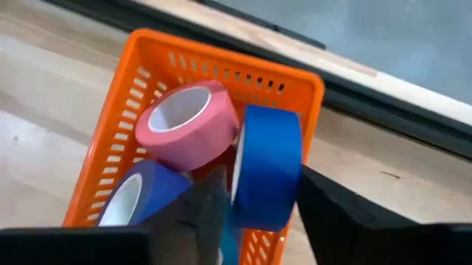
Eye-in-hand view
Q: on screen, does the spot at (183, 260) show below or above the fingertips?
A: In the image, the spot at (183, 260) is below the fingertips.
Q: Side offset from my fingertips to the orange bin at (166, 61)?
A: 2.2 inches to the left.
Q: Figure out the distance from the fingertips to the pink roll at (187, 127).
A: About 1.9 inches.
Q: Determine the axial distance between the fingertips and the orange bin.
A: Roughly 2.2 inches ahead of the tips.
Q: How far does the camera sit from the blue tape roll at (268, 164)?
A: It's 3.5 inches away.
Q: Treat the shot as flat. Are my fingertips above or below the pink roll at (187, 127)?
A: The fingertips appear below the pink roll at (187, 127) in the shot.
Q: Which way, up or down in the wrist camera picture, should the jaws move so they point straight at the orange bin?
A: Move up in the image.
